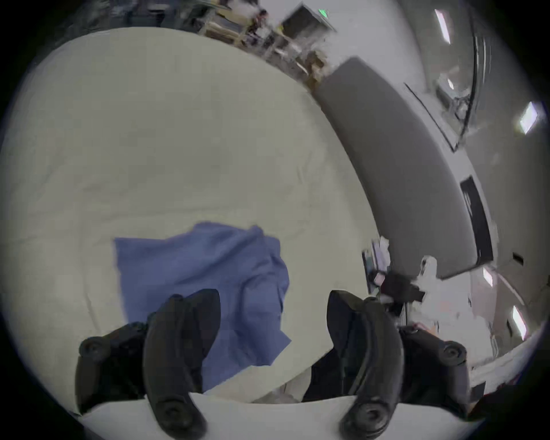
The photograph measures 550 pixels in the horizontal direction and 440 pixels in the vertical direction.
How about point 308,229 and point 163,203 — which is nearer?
point 163,203

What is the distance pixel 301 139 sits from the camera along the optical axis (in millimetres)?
579

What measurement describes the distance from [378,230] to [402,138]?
0.512m

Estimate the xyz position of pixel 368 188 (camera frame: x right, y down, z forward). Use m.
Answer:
(0.510, -0.180, 0.789)

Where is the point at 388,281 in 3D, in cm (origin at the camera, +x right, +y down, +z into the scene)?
(23.2, 12.3, 26.7)

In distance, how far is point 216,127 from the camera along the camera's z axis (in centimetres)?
32.5

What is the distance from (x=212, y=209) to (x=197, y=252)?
0.262 ft

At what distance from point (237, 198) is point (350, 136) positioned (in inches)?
35.07

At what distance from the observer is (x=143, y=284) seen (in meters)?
0.151

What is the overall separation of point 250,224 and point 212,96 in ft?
1.263

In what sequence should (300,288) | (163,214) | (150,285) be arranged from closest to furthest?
(150,285) → (163,214) → (300,288)

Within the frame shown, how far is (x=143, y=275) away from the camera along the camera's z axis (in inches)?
6.10

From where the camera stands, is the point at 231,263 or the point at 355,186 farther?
the point at 355,186

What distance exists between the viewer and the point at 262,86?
0.575 meters

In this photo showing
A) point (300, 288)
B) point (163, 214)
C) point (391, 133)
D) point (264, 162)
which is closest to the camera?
point (163, 214)

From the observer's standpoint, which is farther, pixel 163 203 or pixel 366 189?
pixel 366 189

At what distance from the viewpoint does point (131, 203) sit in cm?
17.5

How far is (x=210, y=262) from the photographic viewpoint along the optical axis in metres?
0.219

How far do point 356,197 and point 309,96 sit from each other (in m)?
0.944

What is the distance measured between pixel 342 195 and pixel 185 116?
1.975ft

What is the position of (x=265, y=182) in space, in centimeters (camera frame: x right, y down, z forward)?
(-2.2, -8.8, 36.4)

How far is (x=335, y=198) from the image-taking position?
1.886ft

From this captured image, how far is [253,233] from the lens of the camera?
285 millimetres
